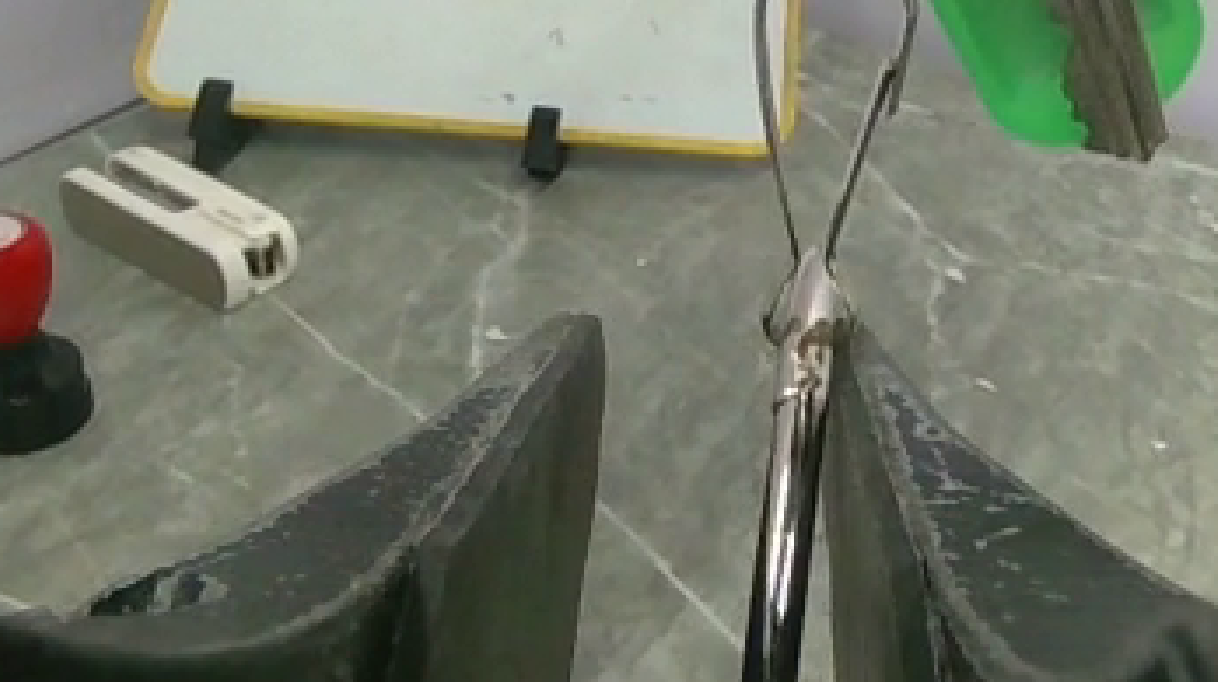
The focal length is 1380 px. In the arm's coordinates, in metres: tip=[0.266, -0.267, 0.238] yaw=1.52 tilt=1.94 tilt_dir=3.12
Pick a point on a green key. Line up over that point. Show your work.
Green key: pixel (995, 61)
Spot straight below the gripper: below the picture
Offset right in the picture ≈ 0.017 m
Offset up in the picture ≈ -0.006 m, ignoring height (the point only appears above the landing spot because of the viewpoint)
Picture right, in the arm's axes = (cos(yaw), sin(yaw)) = (cos(1.52), sin(1.52)) = (0.051, 0.999)
Picture up, in the arm's axes = (-sin(yaw), cos(yaw)) = (-0.999, 0.051)
Move = offset right × picture right + offset up × picture up = 0.017 × (0.051, 0.999) + (-0.006) × (-0.999, 0.051) = (0.007, 0.017) m
Target = tip + move = (0.266, -0.267) + (0.007, 0.017) = (0.273, -0.250) m
Length of the move = √(0.007² + 0.017²) = 0.018 m
Lined up to begin with (within 0.02 m)? 0.018 < 0.02, so yes
